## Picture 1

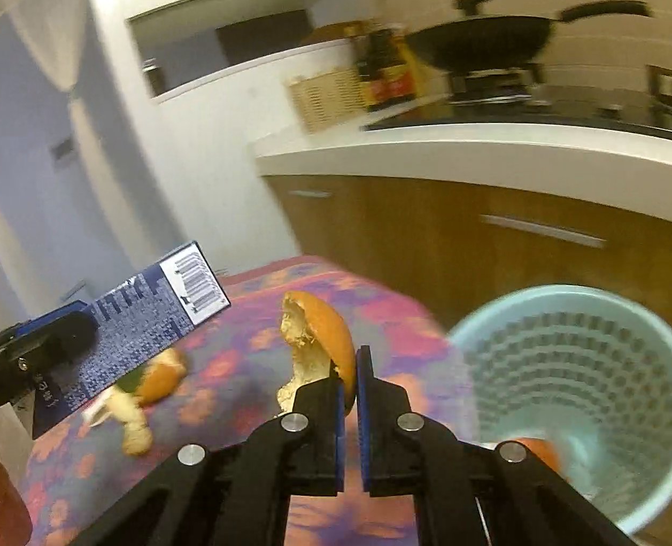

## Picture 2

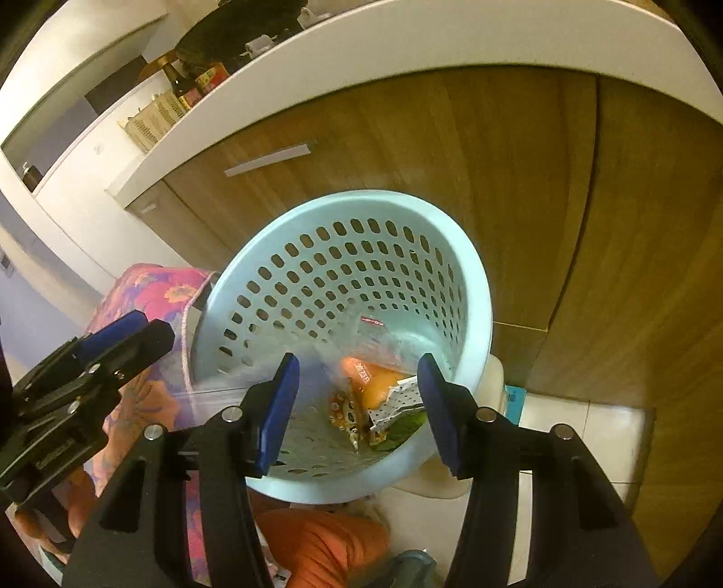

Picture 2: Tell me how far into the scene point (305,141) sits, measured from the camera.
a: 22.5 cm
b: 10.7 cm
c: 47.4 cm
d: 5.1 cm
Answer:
a
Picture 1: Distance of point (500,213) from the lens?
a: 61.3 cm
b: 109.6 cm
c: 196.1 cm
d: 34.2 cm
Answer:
d
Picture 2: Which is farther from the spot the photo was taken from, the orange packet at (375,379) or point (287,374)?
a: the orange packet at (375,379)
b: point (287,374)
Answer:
a
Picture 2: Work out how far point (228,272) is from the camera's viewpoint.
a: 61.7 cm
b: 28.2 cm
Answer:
b
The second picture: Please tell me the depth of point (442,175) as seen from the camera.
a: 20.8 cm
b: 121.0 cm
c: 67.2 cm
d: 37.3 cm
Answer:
a
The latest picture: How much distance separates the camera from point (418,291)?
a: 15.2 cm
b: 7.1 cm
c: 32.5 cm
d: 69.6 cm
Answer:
c
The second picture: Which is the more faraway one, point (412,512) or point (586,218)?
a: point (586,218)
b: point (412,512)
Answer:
b
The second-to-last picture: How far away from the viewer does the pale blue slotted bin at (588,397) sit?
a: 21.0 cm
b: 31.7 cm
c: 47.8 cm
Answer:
b
